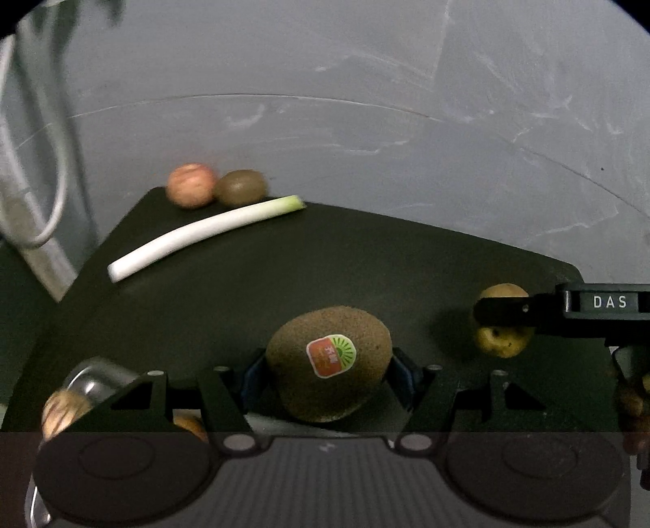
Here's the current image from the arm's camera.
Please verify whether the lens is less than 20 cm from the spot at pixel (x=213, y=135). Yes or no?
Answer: No.
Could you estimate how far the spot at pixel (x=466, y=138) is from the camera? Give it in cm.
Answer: 29.5 cm.
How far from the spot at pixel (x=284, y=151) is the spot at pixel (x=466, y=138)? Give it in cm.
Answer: 21.7 cm.
